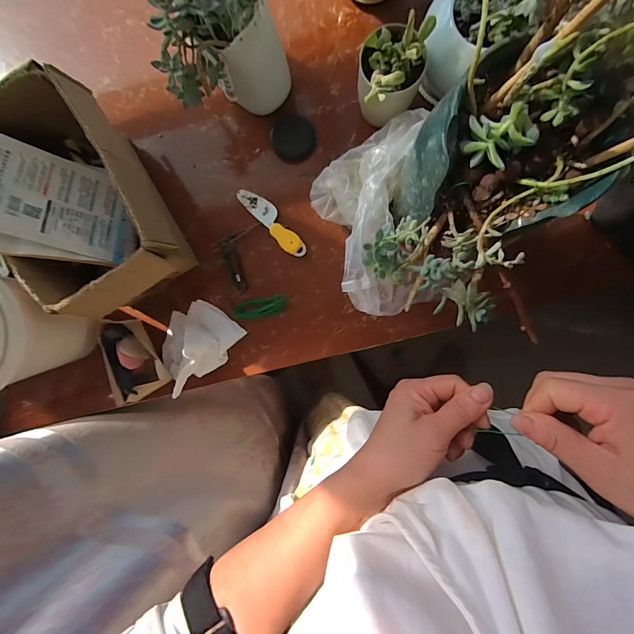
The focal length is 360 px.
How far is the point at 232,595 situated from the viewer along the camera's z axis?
0.253 m

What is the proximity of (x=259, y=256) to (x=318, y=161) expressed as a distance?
0.535 feet

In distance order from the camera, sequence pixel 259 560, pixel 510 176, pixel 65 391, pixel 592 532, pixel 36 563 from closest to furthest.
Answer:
pixel 592 532, pixel 259 560, pixel 510 176, pixel 36 563, pixel 65 391

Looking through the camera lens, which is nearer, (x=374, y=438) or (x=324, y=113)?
(x=374, y=438)

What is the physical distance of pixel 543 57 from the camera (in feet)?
0.730

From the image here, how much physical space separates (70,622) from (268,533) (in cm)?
20.4

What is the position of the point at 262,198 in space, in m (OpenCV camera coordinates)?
(-0.080, -0.173, 0.524)

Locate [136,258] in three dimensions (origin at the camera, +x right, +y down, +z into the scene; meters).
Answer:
(-0.193, -0.063, 0.383)

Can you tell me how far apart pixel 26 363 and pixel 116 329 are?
0.116 metres

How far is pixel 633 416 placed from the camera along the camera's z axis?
213mm

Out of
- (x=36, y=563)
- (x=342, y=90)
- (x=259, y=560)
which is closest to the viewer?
(x=259, y=560)

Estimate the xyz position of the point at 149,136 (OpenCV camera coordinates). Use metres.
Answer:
(-0.247, -0.265, 0.526)

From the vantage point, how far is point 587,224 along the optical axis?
510 millimetres

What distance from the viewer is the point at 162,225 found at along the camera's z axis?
1.398 feet

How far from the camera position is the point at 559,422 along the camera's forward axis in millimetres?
241

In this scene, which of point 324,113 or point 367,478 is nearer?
point 367,478

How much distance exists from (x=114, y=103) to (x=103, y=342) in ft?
1.138

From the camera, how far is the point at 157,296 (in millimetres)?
538

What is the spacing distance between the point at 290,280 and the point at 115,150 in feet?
0.863

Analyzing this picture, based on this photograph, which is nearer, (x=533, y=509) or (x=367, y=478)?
(x=533, y=509)

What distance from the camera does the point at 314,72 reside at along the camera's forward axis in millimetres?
513

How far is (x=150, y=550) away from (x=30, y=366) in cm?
25.4

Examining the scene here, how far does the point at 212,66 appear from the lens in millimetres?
405
